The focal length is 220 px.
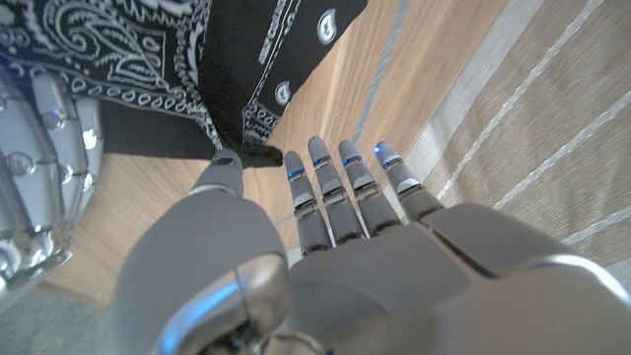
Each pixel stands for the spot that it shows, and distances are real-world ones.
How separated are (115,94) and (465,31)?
464mm

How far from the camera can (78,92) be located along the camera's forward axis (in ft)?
0.485

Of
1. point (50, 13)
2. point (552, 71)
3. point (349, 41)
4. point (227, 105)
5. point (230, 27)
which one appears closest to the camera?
point (50, 13)

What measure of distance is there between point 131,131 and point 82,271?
218 mm

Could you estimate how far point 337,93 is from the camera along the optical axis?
29.4 cm

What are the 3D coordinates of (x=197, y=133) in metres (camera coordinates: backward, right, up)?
(-0.215, -0.111, 0.045)

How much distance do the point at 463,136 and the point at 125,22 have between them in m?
0.569

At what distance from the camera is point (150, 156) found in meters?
0.209

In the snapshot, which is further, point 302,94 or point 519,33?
point 519,33

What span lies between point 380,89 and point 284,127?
165 millimetres

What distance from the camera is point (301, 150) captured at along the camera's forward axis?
0.342 metres

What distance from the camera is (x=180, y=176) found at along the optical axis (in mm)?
254

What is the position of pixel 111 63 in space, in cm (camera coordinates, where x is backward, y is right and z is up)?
(-14.8, -13.4, 7.4)

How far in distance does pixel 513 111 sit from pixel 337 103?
339 mm

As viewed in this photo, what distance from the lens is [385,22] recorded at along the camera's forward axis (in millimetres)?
254

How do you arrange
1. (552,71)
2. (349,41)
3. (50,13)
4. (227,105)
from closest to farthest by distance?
(50,13), (227,105), (349,41), (552,71)

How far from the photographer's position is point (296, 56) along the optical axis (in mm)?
206

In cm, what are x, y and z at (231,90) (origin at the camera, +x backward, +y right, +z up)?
(-20.0, -7.3, 7.8)

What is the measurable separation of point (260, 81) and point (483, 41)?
1.426 ft

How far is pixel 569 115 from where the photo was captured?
0.340 meters

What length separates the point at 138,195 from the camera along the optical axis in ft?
0.793

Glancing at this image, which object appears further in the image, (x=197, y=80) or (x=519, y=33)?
(x=519, y=33)

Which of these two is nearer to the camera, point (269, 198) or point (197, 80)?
point (197, 80)
